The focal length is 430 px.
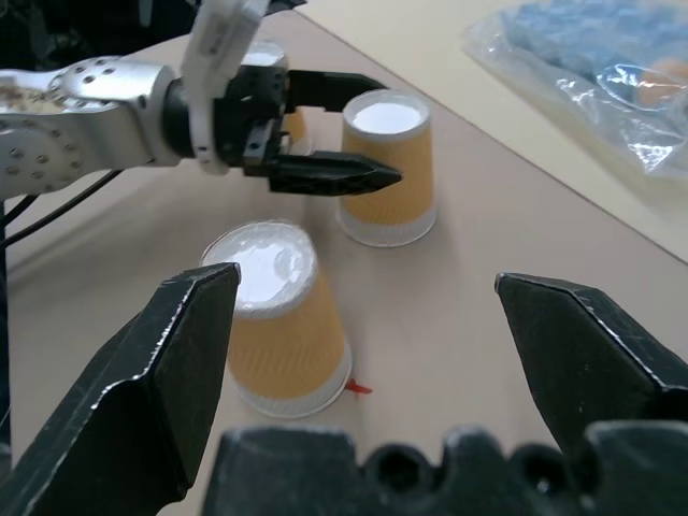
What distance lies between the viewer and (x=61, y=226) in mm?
334

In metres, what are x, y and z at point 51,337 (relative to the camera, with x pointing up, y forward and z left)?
(-0.051, 0.266, 0.182)

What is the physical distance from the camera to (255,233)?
20.3 cm

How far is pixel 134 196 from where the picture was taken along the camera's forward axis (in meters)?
0.35

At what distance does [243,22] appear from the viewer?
0.20 metres

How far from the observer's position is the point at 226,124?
24.7cm

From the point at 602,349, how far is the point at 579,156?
328mm

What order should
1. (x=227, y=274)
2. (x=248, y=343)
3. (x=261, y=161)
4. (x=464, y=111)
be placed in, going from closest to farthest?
(x=227, y=274) < (x=248, y=343) < (x=261, y=161) < (x=464, y=111)

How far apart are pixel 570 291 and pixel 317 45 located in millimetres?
547

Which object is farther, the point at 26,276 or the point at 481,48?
the point at 481,48

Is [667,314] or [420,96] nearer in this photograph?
[667,314]

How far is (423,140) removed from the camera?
0.858 ft

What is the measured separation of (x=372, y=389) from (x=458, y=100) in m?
0.31

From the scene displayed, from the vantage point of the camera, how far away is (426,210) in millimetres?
294

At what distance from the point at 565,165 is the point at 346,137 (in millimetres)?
190

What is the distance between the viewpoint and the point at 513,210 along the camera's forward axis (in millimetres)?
313

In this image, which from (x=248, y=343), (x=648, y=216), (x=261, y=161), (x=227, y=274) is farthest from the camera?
(x=648, y=216)

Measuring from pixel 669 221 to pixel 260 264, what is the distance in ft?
0.92

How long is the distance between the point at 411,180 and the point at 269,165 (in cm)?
9.0

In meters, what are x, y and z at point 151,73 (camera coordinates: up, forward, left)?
(0.109, 0.252, 0.112)

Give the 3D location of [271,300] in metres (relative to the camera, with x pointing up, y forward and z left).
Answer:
(-0.018, 0.179, 0.028)

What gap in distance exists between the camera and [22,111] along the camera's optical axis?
0.789 ft
